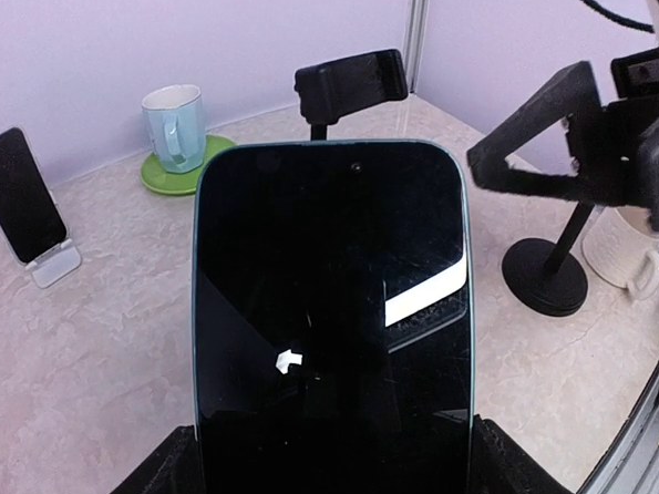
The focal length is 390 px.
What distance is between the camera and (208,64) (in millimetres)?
584

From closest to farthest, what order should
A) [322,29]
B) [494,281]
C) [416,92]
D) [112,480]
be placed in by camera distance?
[112,480] → [494,281] → [322,29] → [416,92]

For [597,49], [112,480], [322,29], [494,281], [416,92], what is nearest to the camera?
[112,480]

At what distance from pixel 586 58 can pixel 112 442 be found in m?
0.803

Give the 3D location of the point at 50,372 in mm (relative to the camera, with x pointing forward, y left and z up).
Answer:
(303, 275, -122)

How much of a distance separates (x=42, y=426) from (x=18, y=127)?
0.308 metres

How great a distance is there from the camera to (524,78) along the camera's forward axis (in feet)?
2.017

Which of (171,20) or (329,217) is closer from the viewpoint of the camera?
(329,217)

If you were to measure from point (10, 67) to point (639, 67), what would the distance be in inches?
26.30

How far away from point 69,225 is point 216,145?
0.249m

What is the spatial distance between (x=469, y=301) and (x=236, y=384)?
61mm

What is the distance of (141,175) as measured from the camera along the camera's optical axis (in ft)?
1.744

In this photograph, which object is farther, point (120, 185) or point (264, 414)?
point (120, 185)

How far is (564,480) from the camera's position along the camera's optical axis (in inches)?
9.83

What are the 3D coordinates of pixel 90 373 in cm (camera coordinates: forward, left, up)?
(30.8, 22.6, -11.9)

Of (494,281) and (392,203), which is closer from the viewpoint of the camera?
(392,203)

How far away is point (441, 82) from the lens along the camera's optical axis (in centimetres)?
78.6

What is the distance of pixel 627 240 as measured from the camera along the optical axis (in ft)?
1.212

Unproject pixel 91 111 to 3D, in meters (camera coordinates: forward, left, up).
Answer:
(0.510, 0.373, 0.214)

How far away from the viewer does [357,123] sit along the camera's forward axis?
0.659 m

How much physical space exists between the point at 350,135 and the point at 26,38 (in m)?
0.535

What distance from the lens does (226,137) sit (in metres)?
0.610

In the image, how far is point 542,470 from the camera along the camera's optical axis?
0.209ft
